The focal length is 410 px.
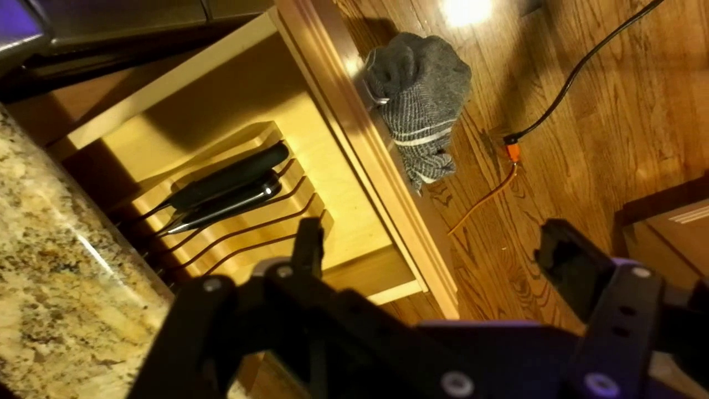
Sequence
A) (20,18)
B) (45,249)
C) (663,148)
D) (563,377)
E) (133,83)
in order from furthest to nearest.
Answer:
(663,148) > (133,83) > (45,249) > (20,18) > (563,377)

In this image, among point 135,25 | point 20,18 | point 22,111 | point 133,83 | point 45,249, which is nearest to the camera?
point 20,18

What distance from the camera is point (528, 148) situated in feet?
4.00

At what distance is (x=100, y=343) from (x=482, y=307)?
1353mm

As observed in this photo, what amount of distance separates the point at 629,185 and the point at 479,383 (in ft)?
4.65

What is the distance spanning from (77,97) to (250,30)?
227 millimetres

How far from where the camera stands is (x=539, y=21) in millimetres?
1058

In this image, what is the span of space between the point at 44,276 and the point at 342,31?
12.59 inches

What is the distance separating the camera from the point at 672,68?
1078 mm

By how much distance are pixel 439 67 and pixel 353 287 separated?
12.66 inches

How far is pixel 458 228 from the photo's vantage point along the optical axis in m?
1.36

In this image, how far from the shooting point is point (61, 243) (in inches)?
12.47

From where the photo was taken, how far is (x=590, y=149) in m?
1.20

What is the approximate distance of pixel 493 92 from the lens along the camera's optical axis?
45.35 inches

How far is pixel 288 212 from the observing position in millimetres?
419

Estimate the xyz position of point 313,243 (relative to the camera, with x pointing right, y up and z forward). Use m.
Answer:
(-0.014, -0.014, 0.135)

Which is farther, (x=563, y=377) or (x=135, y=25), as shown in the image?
(x=135, y=25)

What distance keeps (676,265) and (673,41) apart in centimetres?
57.4

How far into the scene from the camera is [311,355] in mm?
99

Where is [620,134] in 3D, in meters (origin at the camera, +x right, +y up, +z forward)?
(0.757, 0.189, 1.171)

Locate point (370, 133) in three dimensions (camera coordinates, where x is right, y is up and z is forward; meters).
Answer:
(0.010, 0.052, 0.316)

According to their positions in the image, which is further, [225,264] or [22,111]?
[225,264]

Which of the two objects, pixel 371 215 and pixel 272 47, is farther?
pixel 371 215
